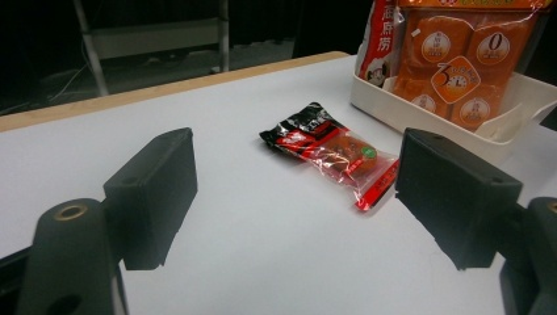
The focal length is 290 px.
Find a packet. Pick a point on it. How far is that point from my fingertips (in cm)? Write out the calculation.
Where the fingertips would meet: pixel (291, 145), depth ≈ 10.8 cm
Packet: pixel (308, 135), depth ≈ 36.2 cm
Forward = object depth − fingertip depth = 36.2 − 10.8 = 25.4 cm
Right of the fingertips ≈ 3.3 cm
Down from the fingertips ≈ -2.3 cm
Straight-line distance = √(forward² + right² + down²) = √(25.4² + 3.3² + (-2.3)²) = 25.7 cm
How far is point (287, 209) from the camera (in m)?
0.28
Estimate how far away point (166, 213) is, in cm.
8.0
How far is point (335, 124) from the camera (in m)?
0.39
